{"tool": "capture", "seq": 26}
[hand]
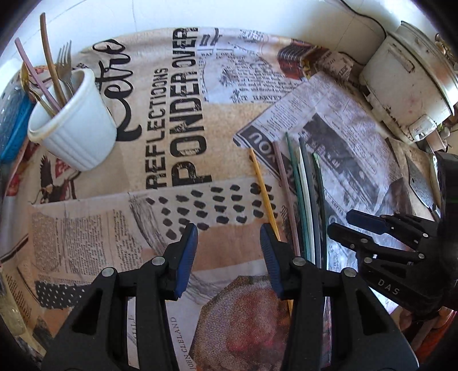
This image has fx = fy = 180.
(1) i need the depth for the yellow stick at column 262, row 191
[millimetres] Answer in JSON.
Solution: {"estimate_mm": 183}
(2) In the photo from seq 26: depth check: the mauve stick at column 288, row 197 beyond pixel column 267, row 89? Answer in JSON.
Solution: {"estimate": false}
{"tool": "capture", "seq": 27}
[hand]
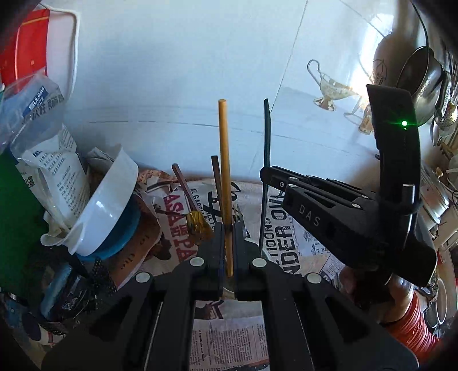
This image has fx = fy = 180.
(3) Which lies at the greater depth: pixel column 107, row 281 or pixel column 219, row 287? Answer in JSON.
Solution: {"estimate": "pixel column 107, row 281"}
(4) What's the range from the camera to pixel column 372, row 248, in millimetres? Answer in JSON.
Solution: {"estimate_mm": 63}
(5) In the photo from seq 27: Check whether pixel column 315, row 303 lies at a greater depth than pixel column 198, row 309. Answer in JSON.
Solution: {"estimate": false}
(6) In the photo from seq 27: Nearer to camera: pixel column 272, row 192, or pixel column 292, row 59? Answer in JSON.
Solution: {"estimate": "pixel column 292, row 59"}
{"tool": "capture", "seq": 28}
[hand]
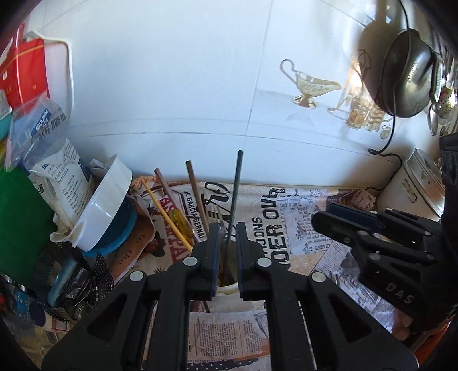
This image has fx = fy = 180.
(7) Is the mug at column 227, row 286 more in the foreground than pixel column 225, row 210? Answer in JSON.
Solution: {"estimate": true}
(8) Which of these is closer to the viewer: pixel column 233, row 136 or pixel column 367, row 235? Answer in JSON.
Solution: {"estimate": "pixel column 367, row 235"}
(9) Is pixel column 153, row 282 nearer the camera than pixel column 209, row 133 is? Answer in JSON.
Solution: {"estimate": true}
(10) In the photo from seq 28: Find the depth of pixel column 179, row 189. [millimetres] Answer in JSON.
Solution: {"estimate_mm": 364}
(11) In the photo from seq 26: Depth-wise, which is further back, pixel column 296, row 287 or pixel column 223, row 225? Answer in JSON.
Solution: {"estimate": "pixel column 223, row 225"}
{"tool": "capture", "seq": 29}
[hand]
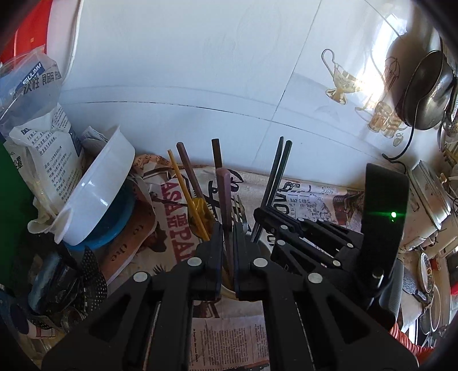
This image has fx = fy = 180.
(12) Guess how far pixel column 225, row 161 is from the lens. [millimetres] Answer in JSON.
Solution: {"estimate_mm": 344}
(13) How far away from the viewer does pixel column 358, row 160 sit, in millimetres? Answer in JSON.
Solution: {"estimate_mm": 358}
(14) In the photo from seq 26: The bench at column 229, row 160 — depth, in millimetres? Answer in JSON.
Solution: {"estimate_mm": 191}
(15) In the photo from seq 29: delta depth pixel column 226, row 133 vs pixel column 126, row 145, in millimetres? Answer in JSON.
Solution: {"estimate_mm": 94}
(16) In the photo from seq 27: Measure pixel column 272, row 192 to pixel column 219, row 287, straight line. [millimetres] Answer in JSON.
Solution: {"estimate_mm": 329}
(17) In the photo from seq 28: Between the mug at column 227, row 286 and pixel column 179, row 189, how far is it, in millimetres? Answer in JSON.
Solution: {"estimate_mm": 227}
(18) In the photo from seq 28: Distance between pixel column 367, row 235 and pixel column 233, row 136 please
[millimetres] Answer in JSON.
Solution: {"estimate_mm": 279}
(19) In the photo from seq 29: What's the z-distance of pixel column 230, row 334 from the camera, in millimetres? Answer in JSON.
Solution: {"estimate_mm": 198}
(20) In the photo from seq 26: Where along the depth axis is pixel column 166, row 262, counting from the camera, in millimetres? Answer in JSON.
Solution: {"estimate_mm": 76}
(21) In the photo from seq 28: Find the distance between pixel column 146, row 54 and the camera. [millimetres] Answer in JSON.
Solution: {"estimate_mm": 194}
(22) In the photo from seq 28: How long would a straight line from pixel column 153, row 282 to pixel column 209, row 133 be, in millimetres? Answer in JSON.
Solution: {"estimate_mm": 286}
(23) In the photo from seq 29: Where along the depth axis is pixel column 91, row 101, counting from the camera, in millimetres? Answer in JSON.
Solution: {"estimate_mm": 206}
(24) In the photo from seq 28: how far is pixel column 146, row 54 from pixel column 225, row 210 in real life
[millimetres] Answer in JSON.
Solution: {"estimate_mm": 358}
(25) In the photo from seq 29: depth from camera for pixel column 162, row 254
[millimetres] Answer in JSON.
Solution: {"estimate_mm": 260}
